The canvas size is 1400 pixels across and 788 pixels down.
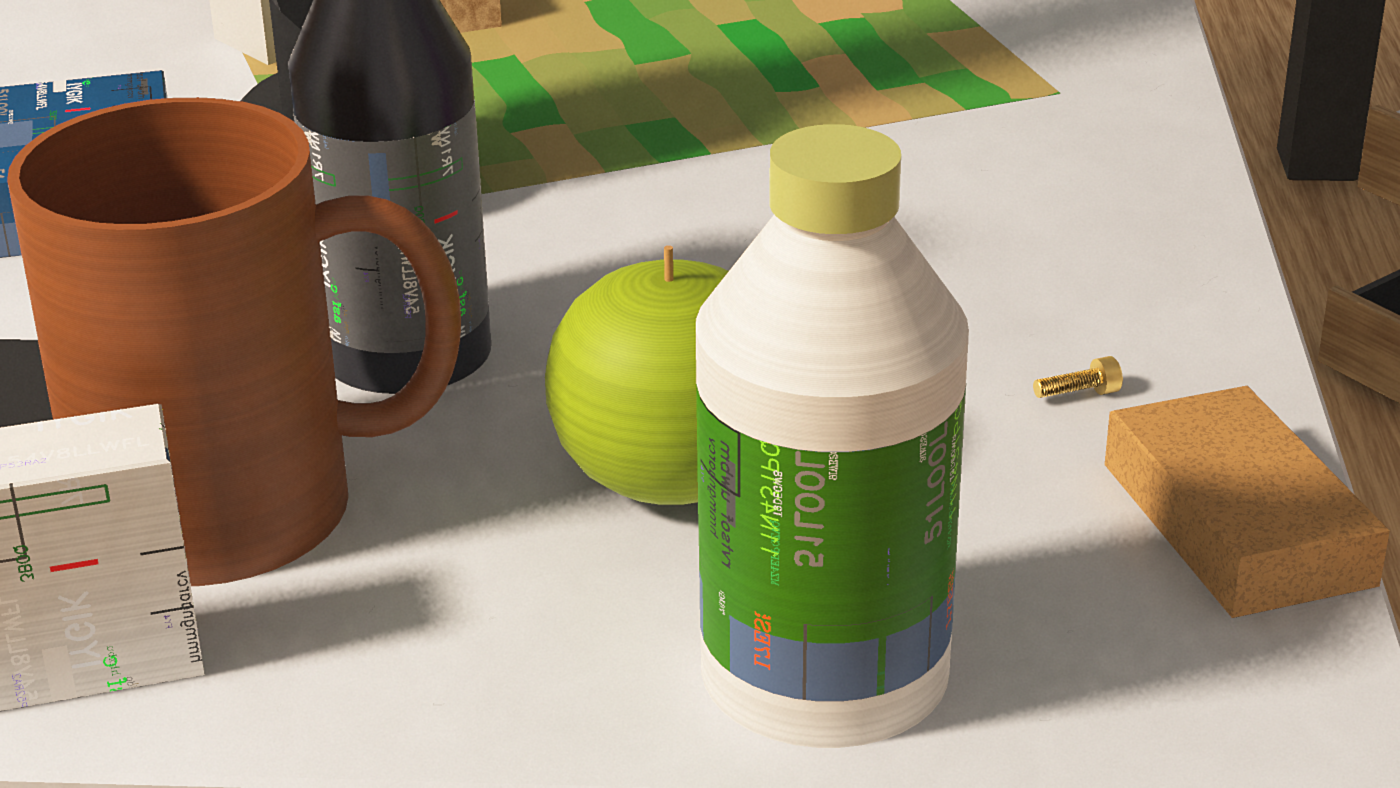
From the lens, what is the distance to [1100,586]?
0.635 m

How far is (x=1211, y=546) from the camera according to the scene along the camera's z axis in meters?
0.625

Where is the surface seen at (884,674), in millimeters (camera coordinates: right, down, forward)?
(45, 69, 570)

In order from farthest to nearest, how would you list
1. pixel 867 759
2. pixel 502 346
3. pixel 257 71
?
pixel 257 71 > pixel 502 346 > pixel 867 759

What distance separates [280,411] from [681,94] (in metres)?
0.326

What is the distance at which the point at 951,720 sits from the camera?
1.929 feet

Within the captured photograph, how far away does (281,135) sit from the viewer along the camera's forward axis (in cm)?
63.5

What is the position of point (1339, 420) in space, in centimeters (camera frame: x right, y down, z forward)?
(59.8, 2.5, 216.5)

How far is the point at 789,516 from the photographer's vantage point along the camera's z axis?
544 millimetres

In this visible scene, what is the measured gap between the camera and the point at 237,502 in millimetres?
629

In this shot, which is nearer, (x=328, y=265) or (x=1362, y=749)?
(x=1362, y=749)

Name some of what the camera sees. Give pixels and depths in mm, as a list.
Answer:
- mug [214,312]: 598 mm
- bottle [829,457]: 533 mm

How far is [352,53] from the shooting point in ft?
2.195

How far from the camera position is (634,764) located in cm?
57.5

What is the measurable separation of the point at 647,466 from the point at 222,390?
11.7 centimetres

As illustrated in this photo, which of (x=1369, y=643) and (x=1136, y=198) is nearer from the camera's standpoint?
(x=1369, y=643)

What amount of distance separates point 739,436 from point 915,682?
0.085 metres

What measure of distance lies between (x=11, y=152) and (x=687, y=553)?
31.0 centimetres
